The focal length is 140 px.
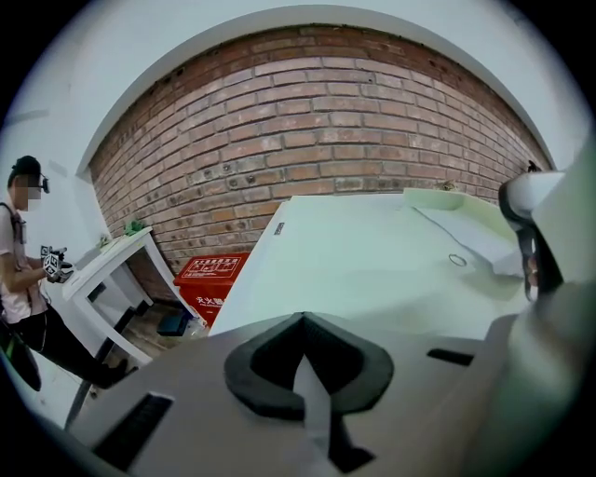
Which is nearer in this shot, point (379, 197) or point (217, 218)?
point (379, 197)

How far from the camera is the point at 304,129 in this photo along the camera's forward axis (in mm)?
405

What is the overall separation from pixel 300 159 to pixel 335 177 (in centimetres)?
14.2

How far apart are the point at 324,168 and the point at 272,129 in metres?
0.23

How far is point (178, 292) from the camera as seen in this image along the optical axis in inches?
25.92

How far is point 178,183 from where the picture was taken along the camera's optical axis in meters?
0.49

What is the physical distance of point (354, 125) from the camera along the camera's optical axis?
1.276 ft

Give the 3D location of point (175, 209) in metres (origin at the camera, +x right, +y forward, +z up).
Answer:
(-0.602, 0.541, 0.151)

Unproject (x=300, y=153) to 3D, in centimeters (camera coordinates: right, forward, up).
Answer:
(0.1, 44.5, 30.4)

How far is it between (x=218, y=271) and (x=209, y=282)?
0.198ft

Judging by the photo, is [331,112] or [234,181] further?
[234,181]

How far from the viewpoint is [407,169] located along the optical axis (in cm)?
44.3

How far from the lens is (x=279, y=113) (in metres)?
0.38

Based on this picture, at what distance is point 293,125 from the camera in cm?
39.9

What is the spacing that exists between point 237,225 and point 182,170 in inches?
13.81

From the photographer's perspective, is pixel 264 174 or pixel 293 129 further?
pixel 264 174

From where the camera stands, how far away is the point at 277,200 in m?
0.53
